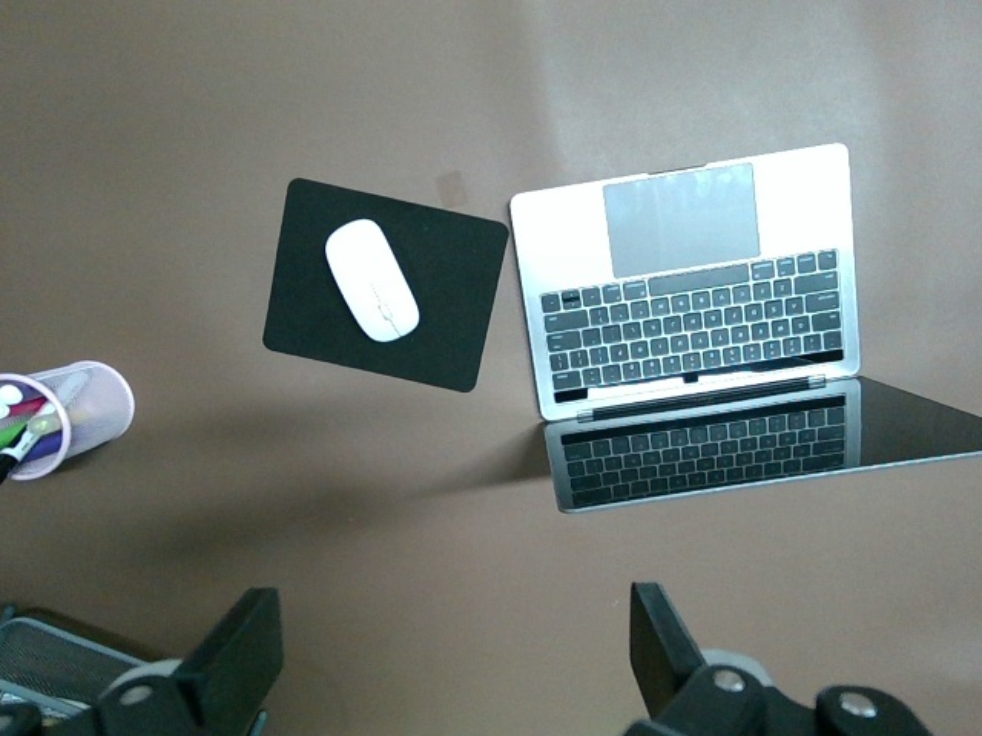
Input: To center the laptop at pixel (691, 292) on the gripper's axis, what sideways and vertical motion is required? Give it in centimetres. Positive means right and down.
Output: [18.8, -10.4]
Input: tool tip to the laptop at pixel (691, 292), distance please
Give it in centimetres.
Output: 44.5
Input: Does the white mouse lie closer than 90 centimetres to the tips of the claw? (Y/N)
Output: Y
